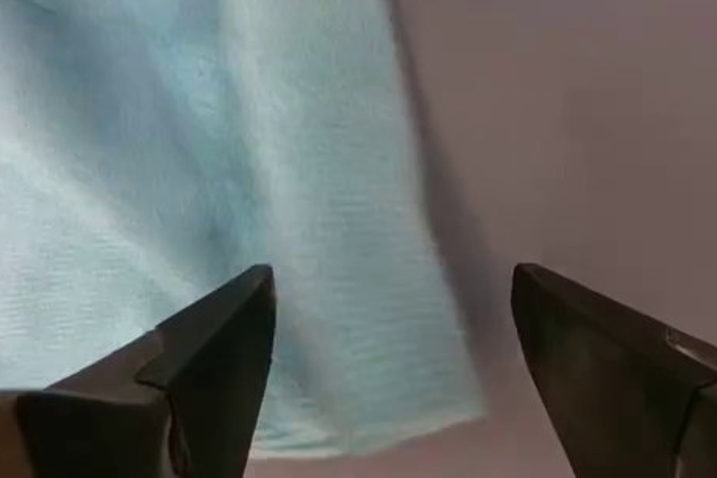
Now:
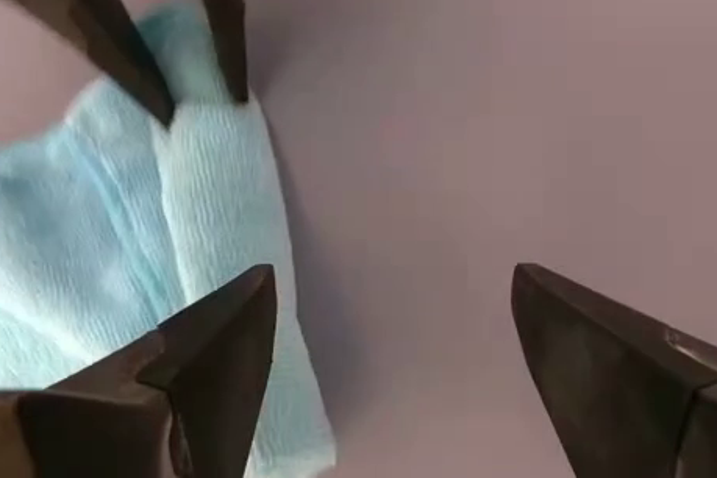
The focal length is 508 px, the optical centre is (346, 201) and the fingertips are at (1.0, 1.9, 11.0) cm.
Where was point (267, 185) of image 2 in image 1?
[375, 40]
